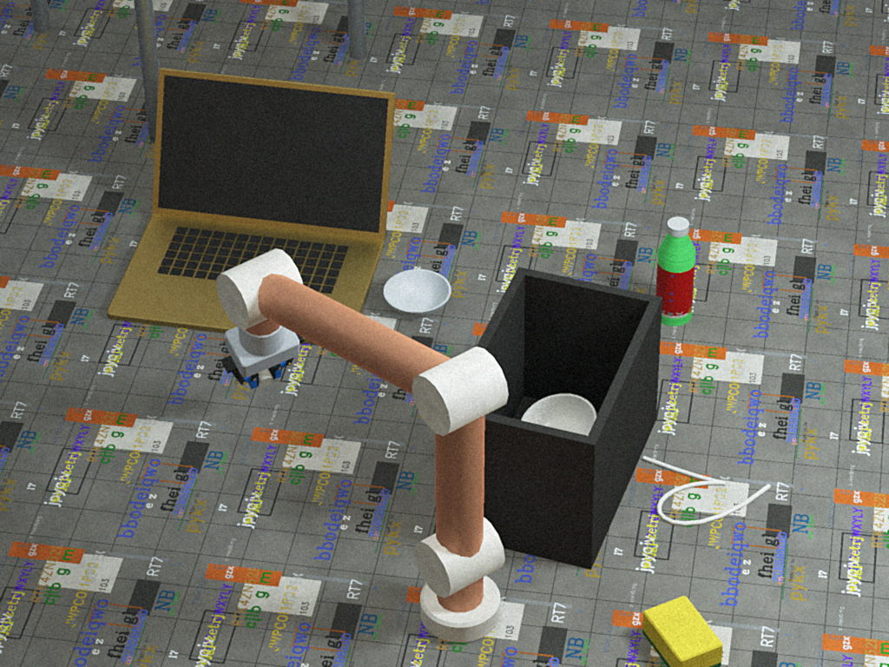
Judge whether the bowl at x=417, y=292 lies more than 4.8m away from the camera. No.
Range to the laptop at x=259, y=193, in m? 3.82m.
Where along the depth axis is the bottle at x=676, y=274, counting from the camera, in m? 3.59m.
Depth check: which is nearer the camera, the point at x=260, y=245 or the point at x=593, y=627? The point at x=593, y=627.
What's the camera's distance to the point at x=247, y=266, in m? 3.22m.
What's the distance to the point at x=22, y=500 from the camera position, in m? 3.41m.
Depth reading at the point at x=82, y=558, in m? 3.32m.
